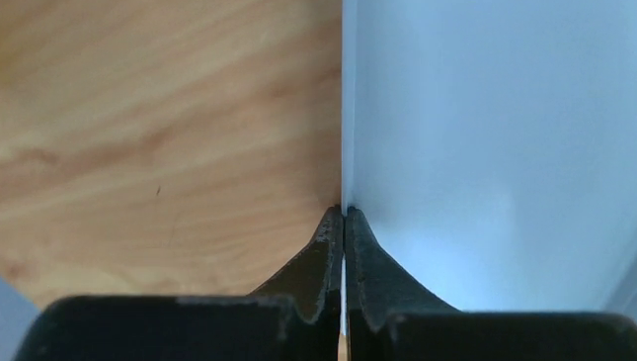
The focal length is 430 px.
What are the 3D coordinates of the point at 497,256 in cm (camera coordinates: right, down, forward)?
(6.1, 2.6, 14.3)

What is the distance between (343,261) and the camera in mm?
99

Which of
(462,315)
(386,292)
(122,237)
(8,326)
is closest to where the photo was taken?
(462,315)

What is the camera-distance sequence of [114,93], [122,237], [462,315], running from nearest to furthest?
[462,315], [114,93], [122,237]

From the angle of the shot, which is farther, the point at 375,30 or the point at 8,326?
the point at 8,326

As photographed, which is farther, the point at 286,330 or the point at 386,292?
the point at 386,292

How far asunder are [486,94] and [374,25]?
1.36 inches

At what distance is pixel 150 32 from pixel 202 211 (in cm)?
7.2

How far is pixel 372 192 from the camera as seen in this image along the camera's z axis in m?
0.14

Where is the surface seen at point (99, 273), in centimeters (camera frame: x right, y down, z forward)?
(-11.1, 4.7, 22.7)

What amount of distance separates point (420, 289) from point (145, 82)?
109mm

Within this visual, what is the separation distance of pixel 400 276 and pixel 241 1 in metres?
0.08

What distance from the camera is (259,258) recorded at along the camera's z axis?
0.598 feet

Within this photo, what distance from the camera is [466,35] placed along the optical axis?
101 mm

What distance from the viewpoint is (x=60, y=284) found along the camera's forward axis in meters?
0.25

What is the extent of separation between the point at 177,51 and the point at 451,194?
94 mm

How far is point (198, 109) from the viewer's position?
5.56 inches

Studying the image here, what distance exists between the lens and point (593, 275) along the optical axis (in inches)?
5.41

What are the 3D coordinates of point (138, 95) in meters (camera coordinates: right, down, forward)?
(-0.059, -0.028, 0.145)

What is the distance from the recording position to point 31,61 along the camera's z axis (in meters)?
0.15

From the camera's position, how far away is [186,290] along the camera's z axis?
0.21 m

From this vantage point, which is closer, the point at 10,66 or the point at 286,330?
the point at 286,330

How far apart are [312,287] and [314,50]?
2.59 inches
